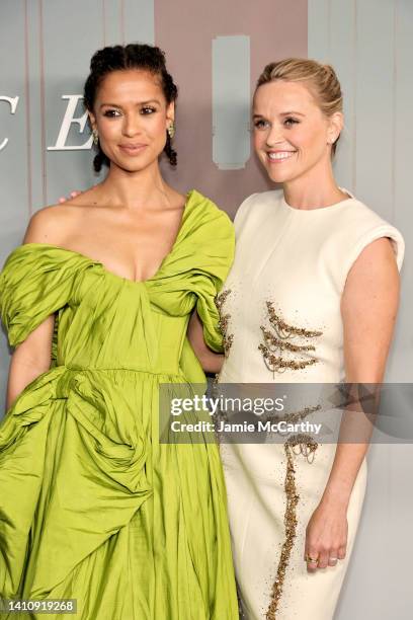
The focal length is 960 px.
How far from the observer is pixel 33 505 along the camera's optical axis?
2.11 meters

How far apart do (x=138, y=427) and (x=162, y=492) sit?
155 millimetres

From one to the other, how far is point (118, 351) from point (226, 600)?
61 centimetres

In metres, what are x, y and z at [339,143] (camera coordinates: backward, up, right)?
(-2.60, 0.45, 0.36)

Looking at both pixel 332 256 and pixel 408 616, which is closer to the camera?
pixel 332 256

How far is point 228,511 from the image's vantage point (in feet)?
7.34

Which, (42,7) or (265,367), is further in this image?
(42,7)

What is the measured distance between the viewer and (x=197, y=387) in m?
2.29

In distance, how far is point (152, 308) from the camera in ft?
7.14

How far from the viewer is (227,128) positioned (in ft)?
8.71

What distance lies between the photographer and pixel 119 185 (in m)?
2.34

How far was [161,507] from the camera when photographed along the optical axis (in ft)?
6.93

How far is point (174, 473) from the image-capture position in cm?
214

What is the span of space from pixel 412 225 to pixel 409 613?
106 centimetres

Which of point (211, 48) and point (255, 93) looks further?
point (211, 48)

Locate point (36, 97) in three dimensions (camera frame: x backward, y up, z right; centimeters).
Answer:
(-270, 60, -48)

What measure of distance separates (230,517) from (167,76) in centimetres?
108

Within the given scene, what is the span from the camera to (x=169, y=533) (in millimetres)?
2086

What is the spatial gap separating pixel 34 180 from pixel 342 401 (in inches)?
45.0

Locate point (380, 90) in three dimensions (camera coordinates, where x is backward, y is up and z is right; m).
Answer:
(-2.58, 0.59, 0.47)

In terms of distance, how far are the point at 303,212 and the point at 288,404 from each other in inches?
17.3
